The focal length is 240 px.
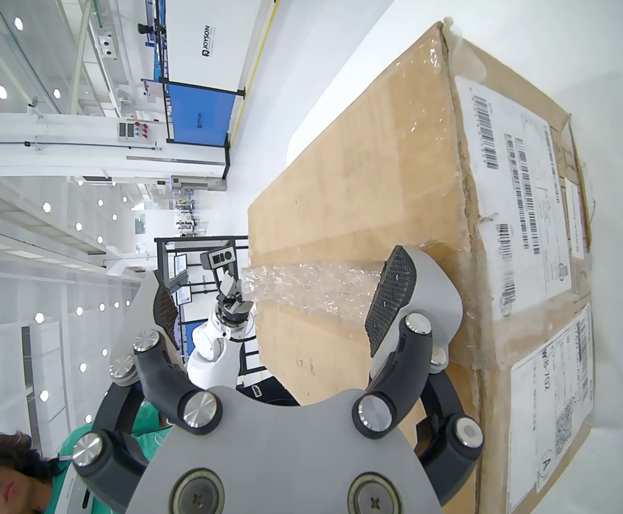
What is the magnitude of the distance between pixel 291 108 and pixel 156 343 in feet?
8.090

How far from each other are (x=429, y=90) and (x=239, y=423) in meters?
0.140

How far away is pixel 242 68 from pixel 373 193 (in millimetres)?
3711

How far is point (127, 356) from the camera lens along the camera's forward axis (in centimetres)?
7.4

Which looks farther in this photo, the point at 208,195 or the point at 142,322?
the point at 208,195

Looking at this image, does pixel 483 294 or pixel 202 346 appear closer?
pixel 483 294

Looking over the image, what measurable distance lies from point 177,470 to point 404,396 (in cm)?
5.5

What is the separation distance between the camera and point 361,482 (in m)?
0.047

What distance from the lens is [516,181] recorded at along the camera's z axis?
10.9 cm

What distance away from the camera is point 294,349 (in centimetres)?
25.1

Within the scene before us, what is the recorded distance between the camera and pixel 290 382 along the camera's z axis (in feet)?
0.852

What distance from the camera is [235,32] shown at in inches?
93.96

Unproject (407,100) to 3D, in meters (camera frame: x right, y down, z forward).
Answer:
(0.045, -0.076, 0.112)

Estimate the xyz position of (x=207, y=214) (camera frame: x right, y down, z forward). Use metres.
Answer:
(-2.303, -0.902, 5.020)

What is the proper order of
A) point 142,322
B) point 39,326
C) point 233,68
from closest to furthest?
point 142,322
point 233,68
point 39,326

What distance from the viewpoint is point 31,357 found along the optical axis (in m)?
3.244

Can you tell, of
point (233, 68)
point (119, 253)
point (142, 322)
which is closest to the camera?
point (142, 322)

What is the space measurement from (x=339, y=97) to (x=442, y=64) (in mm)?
369

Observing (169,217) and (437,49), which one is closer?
(437,49)

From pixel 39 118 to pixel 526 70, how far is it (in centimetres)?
467.2

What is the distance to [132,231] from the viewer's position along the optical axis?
495.4 cm

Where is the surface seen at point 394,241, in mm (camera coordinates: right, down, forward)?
(42, -8, 127)

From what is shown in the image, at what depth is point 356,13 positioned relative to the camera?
49.23 inches
